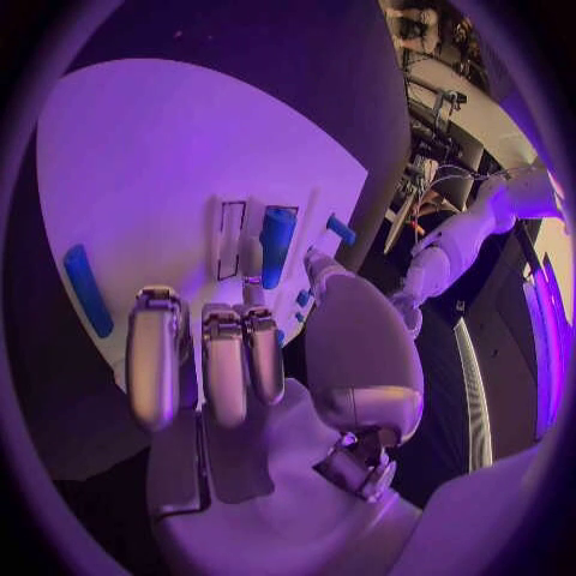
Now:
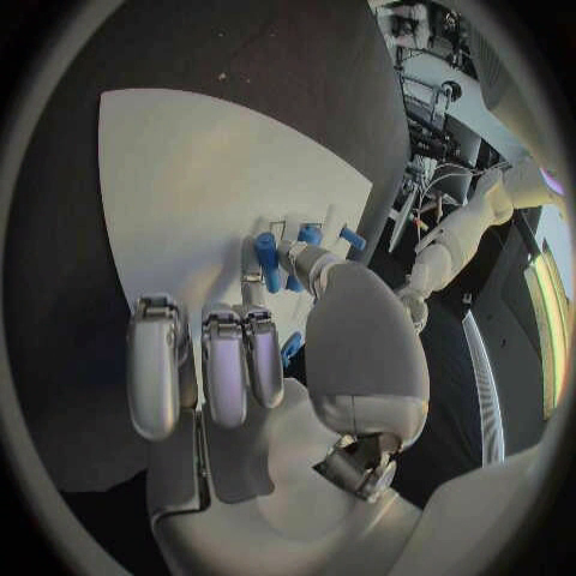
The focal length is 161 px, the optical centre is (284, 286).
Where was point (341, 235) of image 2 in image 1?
[329, 227]
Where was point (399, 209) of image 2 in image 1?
[395, 211]
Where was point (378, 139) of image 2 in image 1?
[376, 125]
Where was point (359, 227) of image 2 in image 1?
[351, 220]
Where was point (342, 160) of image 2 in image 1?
[331, 138]
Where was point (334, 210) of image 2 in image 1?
[319, 194]
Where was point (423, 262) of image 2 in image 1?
[419, 265]
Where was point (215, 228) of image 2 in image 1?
[159, 204]
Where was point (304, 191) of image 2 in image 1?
[280, 166]
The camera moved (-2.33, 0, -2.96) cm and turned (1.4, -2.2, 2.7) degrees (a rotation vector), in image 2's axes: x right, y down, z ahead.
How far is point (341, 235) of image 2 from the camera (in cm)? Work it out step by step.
Match in image 1: (329, 227)
Lens distortion: too large to triangulate
Depth ≈ 25.6 cm
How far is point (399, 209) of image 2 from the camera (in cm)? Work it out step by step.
Match in image 1: (395, 211)
Lens distortion: too large to triangulate
Depth ≈ 133.1 cm
